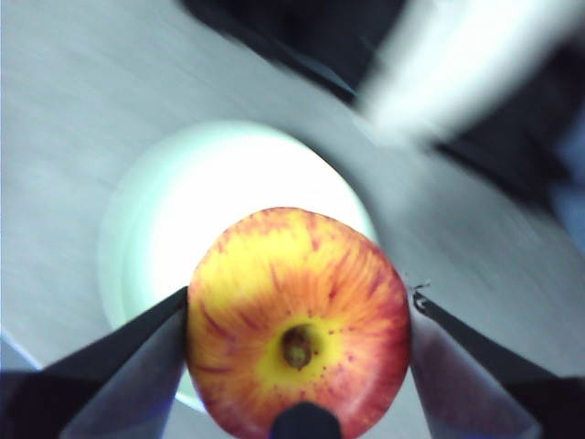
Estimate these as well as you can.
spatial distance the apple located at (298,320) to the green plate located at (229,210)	23.3 cm
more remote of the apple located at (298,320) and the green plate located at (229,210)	The green plate
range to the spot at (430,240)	30.2 cm
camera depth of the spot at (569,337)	27.6 cm
